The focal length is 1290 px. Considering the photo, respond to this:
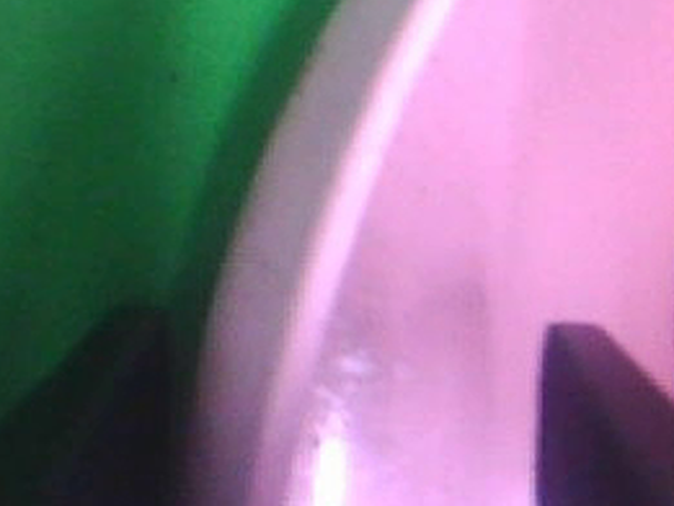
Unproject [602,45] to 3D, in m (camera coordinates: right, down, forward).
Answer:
(0.030, -0.024, 0.145)

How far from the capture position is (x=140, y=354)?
107 millimetres

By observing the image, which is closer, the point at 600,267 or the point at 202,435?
the point at 202,435

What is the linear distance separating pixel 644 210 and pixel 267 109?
5.0cm

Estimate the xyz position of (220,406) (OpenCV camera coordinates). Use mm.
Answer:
(-9, 12, 105)

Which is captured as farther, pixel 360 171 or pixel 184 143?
pixel 184 143

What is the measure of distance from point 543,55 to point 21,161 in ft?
0.189

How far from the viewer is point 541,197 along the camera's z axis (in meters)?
0.141

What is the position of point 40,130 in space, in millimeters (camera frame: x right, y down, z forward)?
(-27, -11, 116)

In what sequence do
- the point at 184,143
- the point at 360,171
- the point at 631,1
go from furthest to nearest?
the point at 631,1 > the point at 184,143 > the point at 360,171

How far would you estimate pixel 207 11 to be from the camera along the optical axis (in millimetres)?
124

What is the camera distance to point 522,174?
0.139 metres

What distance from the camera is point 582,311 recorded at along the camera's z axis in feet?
0.482

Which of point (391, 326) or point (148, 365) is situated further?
point (391, 326)

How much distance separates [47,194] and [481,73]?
0.151 feet

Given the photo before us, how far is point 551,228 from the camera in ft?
0.467

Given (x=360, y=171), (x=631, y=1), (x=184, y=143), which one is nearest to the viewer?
(x=360, y=171)

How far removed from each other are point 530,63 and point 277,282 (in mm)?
50

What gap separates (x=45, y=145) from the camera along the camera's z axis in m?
0.116

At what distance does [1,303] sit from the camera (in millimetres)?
115

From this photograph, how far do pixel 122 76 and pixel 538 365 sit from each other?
0.162 feet

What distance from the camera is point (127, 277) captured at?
0.400ft

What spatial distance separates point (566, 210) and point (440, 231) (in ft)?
0.066
